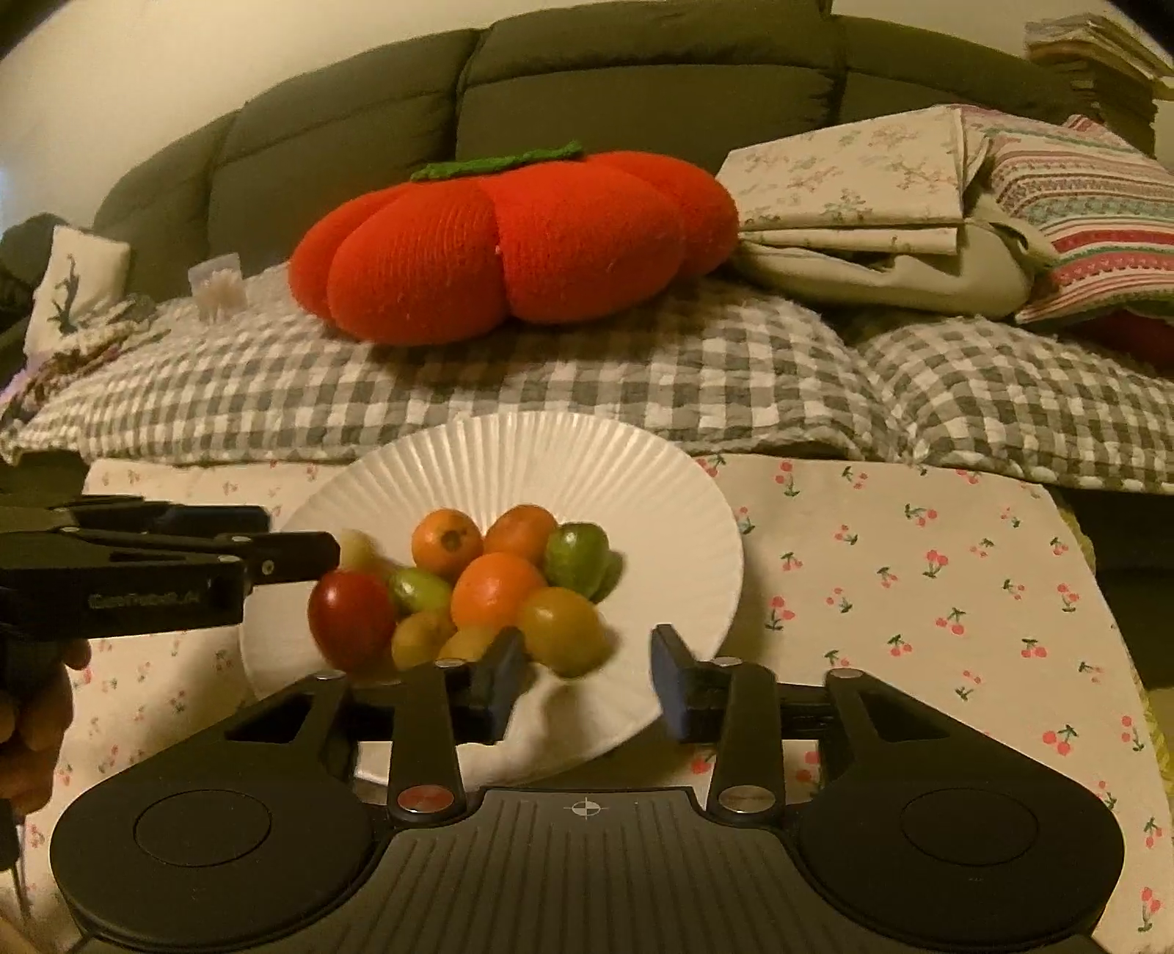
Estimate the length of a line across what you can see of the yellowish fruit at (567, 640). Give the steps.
True span ≈ 3.4 cm
Endpoints: (540, 589), (586, 673)
Span in pixels = √((586 − 540)² + (673 − 589)²) = 96 px
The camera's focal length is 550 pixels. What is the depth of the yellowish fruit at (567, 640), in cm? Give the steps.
Distance from the camera = focal length × true span / span in pixels = 550 × 3.4 / 96 = 19.5 cm
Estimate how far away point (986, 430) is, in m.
0.27
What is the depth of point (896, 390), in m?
0.35
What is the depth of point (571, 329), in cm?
35.8
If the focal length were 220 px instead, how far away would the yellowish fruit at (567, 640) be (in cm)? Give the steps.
Distance from the camera = focal length × true span / span in pixels = 220 × 3.4 / 96 = 7.8 cm
